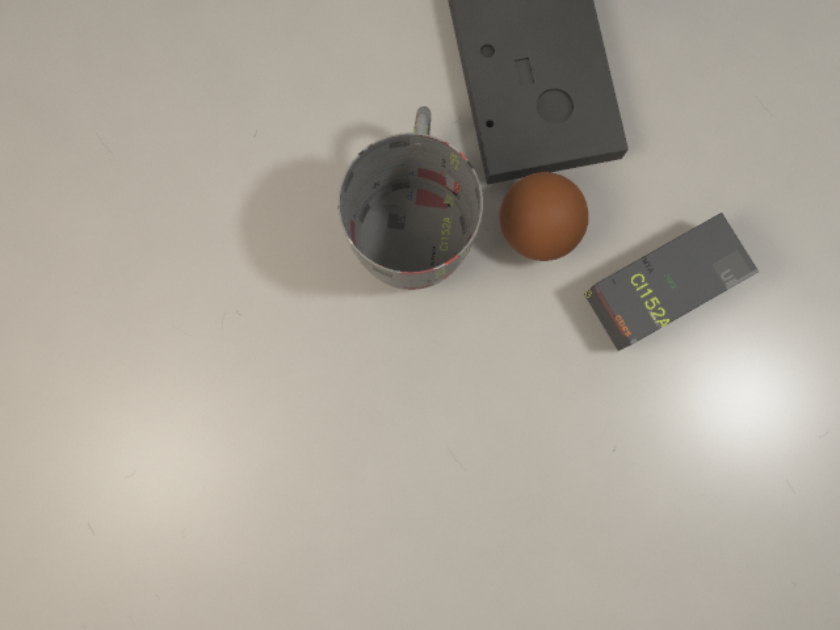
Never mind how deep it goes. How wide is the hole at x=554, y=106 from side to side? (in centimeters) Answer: around 2.9 centimetres
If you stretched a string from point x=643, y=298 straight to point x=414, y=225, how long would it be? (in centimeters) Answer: around 18.4 centimetres
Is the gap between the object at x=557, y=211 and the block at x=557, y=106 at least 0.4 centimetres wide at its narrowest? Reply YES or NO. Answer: YES
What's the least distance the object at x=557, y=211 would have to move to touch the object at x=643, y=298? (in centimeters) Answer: around 3.1 centimetres
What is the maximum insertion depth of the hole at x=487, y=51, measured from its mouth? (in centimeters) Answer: around 0.5 centimetres
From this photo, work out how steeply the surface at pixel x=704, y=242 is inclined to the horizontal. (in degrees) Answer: around 0°
